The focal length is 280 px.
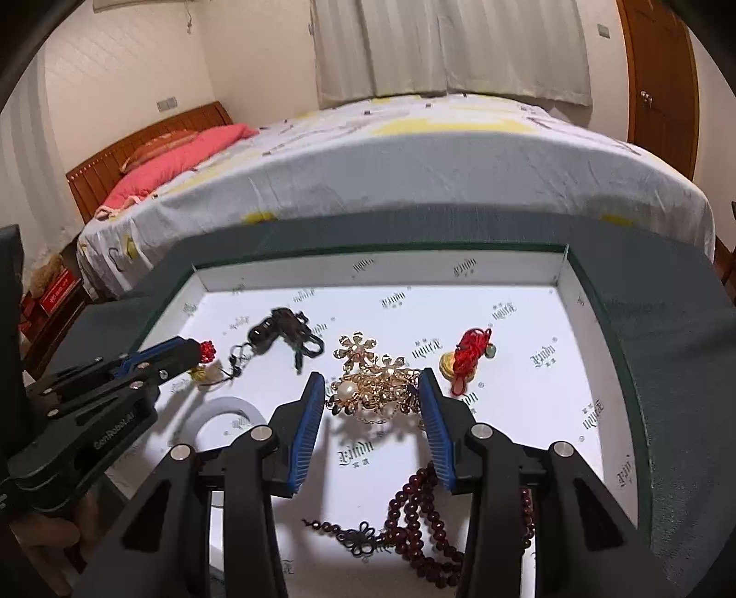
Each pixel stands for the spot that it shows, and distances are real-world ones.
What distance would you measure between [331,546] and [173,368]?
4.94 inches

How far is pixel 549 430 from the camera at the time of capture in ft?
0.368

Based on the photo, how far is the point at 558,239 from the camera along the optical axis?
23.5 cm

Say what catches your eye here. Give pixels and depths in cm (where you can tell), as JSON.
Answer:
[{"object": "white bangle", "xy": [226, 414]}, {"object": "dark red bead bracelet", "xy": [414, 520]}, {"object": "pearl", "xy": [375, 384], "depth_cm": 12.8}]

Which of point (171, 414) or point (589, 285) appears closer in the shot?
point (589, 285)

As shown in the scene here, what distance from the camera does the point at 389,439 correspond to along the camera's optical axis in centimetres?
13.0

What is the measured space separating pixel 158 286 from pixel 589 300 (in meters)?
0.475

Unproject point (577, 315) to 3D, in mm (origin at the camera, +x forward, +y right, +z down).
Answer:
(145, 130, 4)

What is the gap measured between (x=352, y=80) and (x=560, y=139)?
1575mm

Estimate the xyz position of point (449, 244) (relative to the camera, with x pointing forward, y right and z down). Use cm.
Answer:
(18.3, 5.2, -4.4)

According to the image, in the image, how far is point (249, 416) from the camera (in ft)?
0.485

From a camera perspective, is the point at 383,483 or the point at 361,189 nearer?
the point at 383,483

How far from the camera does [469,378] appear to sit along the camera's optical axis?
14.3 centimetres

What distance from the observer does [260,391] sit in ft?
0.536

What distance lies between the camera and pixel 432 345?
0.166 metres

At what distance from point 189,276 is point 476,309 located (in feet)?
0.847

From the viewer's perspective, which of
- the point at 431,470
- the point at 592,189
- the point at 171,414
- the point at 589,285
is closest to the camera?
the point at 431,470

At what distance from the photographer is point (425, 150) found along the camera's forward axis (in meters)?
0.323
